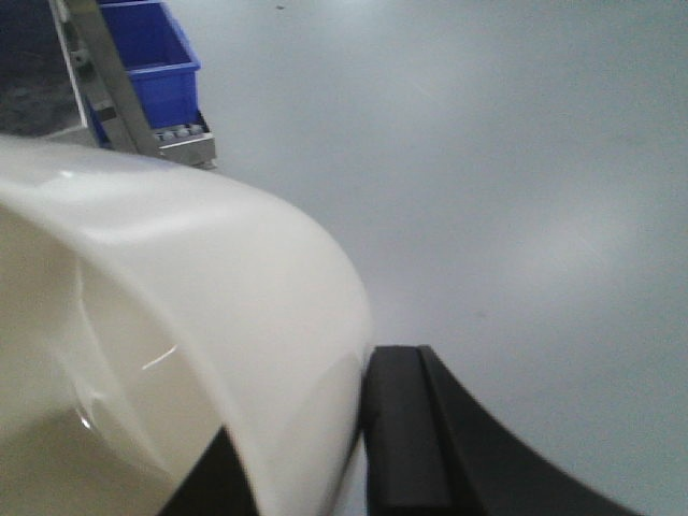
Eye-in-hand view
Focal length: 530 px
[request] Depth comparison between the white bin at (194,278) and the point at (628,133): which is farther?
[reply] The point at (628,133)
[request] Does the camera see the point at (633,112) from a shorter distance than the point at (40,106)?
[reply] No
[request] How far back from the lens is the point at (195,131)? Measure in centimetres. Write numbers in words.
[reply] One hundred thirty-one centimetres
